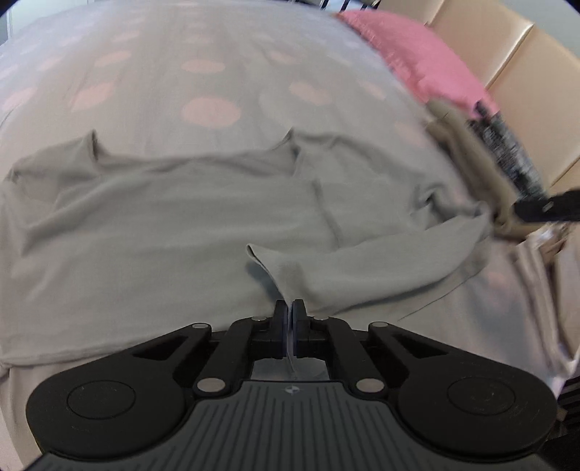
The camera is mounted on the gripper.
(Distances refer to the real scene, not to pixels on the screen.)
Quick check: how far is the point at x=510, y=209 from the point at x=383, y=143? about 23.1 centimetres
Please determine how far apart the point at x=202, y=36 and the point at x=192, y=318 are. about 57.2 centimetres
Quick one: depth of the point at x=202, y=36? about 43.3 centimetres
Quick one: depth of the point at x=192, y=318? about 16.2 centimetres
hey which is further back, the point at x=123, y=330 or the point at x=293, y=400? the point at x=123, y=330
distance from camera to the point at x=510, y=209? about 31.6 centimetres
